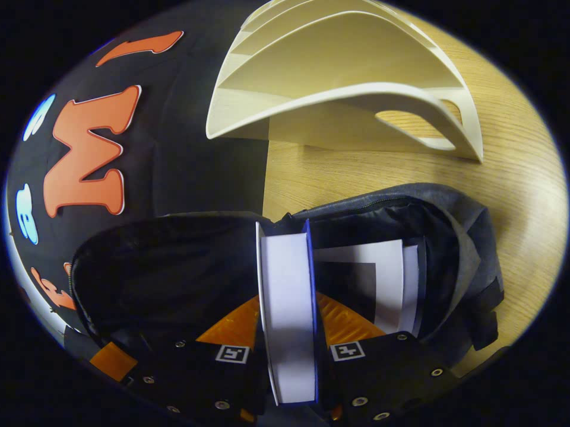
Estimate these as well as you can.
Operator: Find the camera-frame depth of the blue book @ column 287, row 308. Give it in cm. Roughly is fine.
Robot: It's about 11 centimeters away.
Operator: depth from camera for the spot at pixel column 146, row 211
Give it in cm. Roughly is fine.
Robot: 36 centimeters from the camera.
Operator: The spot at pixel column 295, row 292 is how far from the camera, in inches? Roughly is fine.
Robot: Its depth is about 4 inches.
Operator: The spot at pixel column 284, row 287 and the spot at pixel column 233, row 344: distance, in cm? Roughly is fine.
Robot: Straight line: 5 centimeters.
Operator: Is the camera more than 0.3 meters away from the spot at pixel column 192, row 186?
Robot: yes
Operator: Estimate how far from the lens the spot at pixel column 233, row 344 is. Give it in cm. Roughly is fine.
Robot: The camera is 7 centimeters from the spot at pixel column 233, row 344.
